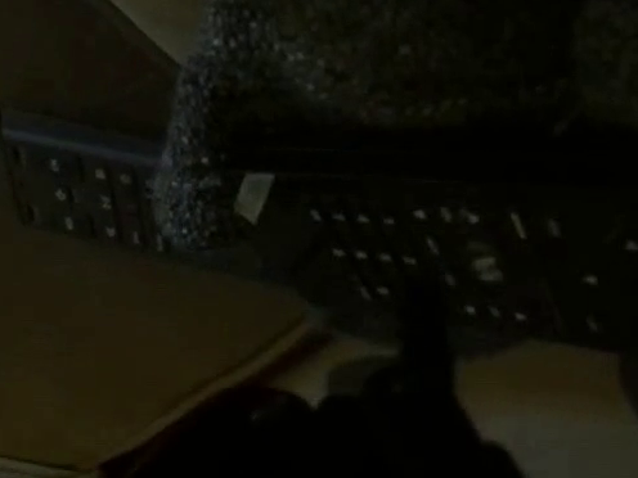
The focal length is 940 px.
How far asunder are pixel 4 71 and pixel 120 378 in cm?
16.0

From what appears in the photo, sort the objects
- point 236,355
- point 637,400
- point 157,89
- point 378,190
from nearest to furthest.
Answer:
point 637,400
point 378,190
point 157,89
point 236,355

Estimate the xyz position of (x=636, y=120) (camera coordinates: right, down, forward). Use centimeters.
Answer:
(5.8, -2.2, 17.0)

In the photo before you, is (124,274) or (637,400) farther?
(124,274)

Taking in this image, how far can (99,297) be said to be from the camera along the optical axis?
39.2 centimetres

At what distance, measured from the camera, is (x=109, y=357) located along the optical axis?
0.42 metres

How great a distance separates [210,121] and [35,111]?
0.13m

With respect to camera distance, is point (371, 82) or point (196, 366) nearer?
point (371, 82)

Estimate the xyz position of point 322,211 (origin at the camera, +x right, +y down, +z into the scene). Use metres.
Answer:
(0.001, -0.007, 0.223)

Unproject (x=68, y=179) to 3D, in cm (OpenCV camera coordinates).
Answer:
(-8.5, -2.0, 32.6)

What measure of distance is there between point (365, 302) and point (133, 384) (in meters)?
0.23

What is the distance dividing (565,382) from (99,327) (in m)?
0.22

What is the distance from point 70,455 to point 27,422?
3.3 centimetres

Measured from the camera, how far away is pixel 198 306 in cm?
38.7

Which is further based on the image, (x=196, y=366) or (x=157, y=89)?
(x=196, y=366)

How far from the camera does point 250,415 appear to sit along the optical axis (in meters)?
0.12

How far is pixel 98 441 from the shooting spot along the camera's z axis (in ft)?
1.56

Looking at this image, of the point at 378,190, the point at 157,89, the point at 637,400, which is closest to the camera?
the point at 637,400

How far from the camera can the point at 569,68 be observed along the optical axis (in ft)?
0.57

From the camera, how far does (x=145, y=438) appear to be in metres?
0.47

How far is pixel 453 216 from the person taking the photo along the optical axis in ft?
0.67

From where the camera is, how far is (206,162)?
0.23 meters

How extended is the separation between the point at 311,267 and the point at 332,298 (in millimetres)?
10
